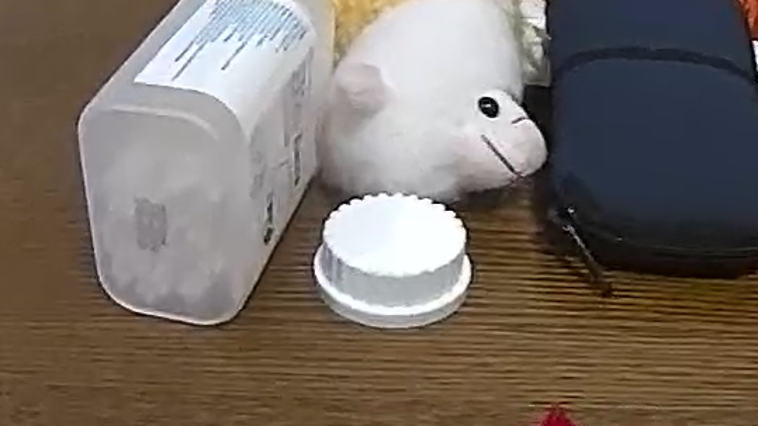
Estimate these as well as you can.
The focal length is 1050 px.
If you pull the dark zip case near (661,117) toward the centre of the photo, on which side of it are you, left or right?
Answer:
Left
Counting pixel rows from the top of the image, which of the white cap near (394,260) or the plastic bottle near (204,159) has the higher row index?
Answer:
The white cap
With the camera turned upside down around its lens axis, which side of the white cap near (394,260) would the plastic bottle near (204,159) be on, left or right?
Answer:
Right
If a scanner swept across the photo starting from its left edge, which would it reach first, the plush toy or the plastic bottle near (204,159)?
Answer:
The plastic bottle
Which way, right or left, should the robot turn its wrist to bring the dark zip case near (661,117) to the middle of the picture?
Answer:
Right
